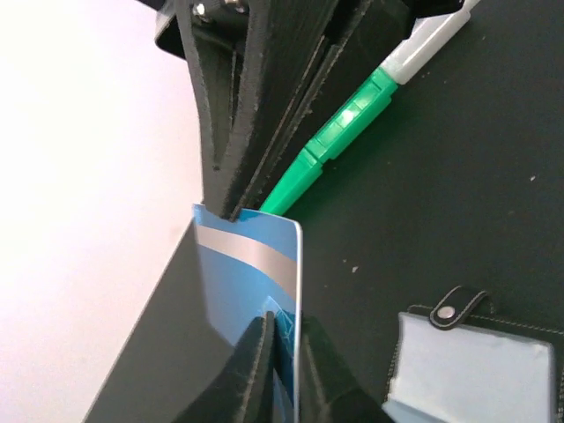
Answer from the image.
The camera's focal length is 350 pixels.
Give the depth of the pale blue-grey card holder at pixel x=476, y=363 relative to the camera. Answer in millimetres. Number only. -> 208
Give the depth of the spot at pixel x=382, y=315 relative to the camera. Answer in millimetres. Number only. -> 280
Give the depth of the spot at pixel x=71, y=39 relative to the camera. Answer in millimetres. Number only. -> 592
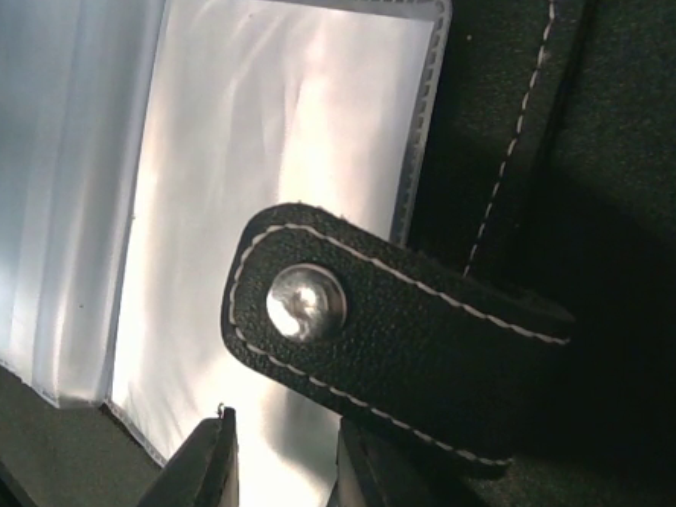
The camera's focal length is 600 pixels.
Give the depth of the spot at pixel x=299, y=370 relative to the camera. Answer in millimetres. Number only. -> 73
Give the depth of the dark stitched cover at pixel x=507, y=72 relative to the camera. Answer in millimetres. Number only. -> 85
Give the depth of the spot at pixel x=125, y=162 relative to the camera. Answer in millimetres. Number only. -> 117
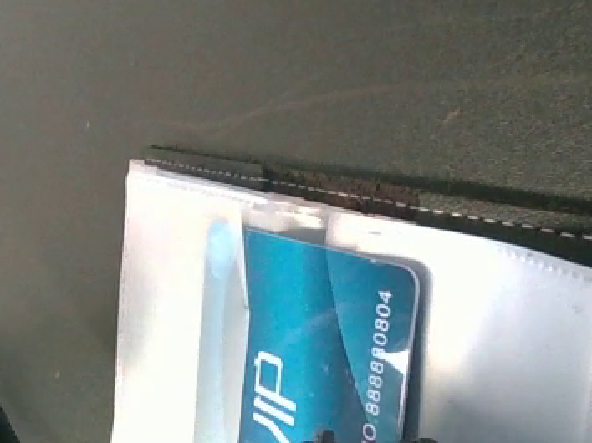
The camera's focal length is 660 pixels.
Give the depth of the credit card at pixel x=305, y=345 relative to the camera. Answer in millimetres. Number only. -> 113
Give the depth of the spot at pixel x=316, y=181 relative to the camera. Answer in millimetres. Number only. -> 128
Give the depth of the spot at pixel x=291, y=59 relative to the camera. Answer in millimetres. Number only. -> 135
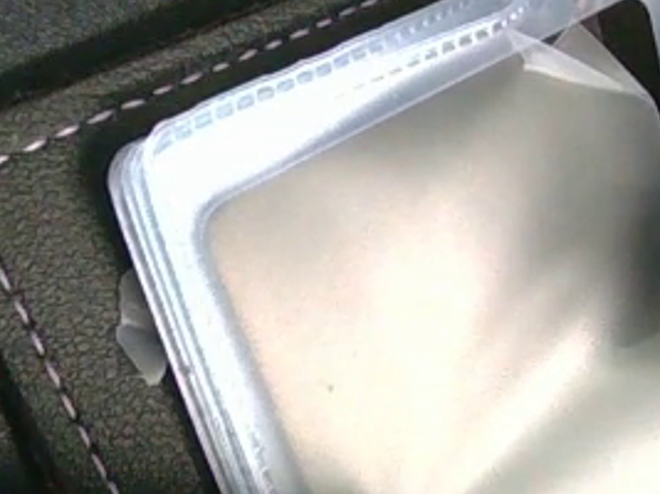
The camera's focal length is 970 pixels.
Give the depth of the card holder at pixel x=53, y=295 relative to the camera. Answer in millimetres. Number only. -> 80
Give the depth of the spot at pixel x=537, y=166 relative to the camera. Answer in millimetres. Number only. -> 100
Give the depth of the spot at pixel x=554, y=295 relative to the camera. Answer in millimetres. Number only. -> 103
